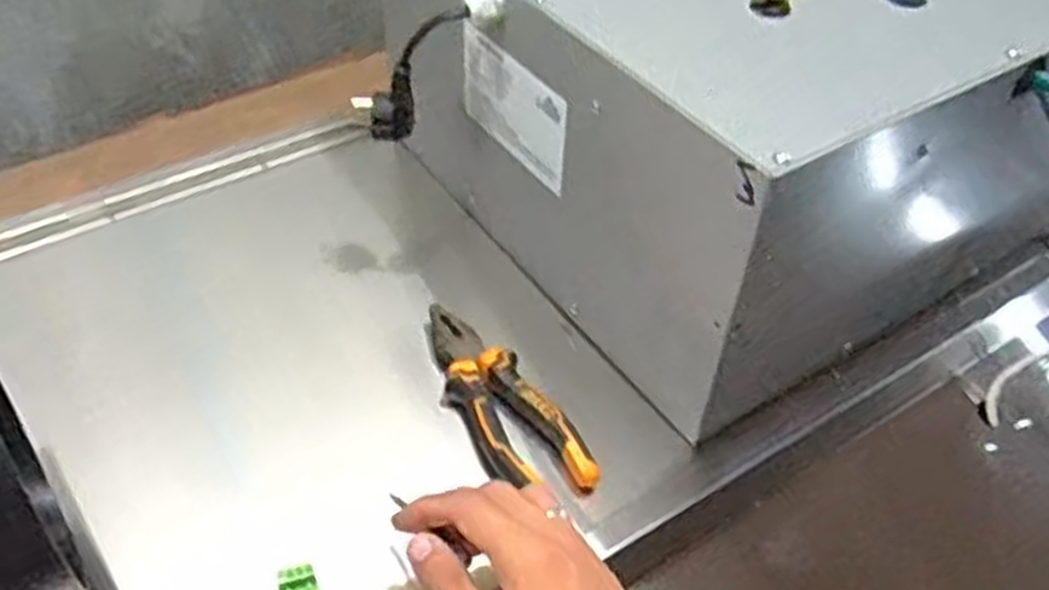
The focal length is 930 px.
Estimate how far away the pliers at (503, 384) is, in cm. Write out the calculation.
Edge pixels: (430, 305), (584, 496)
Actual size across the line of sight ≈ 15.7 cm
Apparent size = √((584 - 430)² + (496 - 305)²) = 245 px
Distance = focal length × actual size / apparent size = 930 × 15.7 / 245 = 59.6 cm
